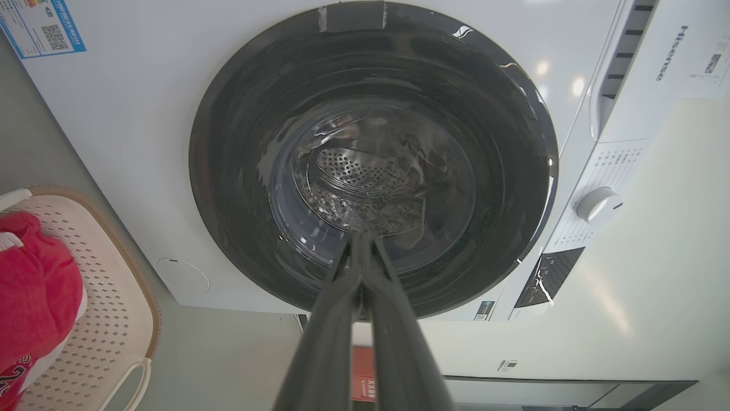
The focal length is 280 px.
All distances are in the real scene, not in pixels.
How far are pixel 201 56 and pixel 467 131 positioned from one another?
1.051 feet

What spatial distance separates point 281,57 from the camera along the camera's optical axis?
0.28 meters

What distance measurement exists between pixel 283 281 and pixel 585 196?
0.48 m

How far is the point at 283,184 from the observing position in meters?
0.40

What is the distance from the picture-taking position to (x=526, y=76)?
0.28 meters

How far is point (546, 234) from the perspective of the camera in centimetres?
42.3

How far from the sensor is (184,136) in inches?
14.28

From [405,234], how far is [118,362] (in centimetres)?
46.6

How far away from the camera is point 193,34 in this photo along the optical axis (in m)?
0.30

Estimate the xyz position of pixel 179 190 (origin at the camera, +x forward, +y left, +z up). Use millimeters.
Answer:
(412, 277, 12)

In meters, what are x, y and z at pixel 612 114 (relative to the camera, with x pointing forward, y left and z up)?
(0.314, -0.295, 0.100)

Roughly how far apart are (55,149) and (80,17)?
7.90 inches

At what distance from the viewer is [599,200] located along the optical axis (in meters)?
0.37

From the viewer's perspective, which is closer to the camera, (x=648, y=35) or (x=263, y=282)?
(x=648, y=35)

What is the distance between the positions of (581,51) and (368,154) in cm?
26.7

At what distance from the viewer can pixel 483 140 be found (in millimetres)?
330

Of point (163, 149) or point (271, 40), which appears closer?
point (271, 40)

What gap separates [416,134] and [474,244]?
192mm

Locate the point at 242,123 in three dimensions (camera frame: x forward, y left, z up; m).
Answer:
(0.329, 0.146, 0.090)

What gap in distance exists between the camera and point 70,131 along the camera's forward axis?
37.2 cm

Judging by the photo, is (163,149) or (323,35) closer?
(323,35)
